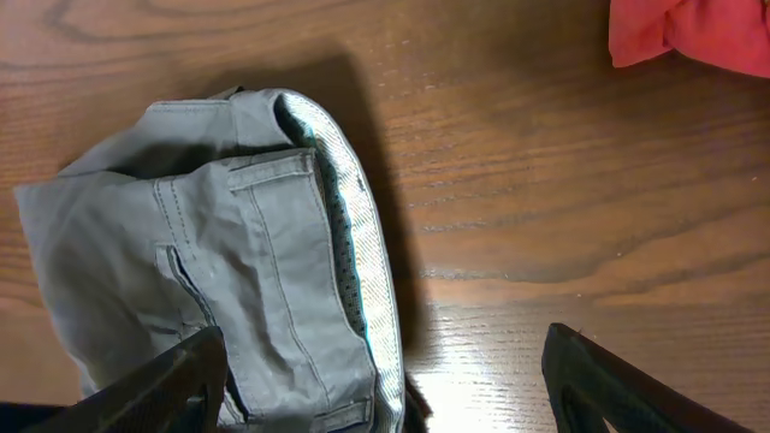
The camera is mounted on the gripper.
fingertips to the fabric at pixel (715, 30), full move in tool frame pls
Right by 152mm / up by 74mm / forward by 125mm.
